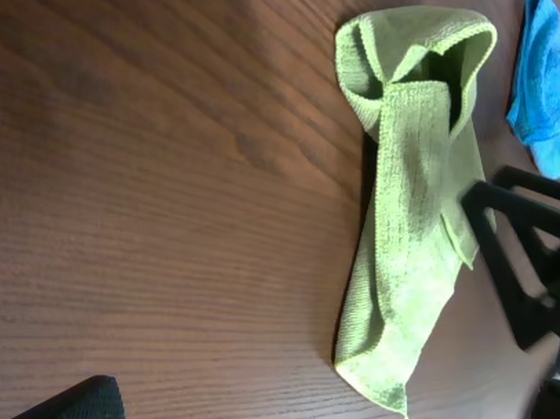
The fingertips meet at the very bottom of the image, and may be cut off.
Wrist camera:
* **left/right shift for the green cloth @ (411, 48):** right by 50 mm
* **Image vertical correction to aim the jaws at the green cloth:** up
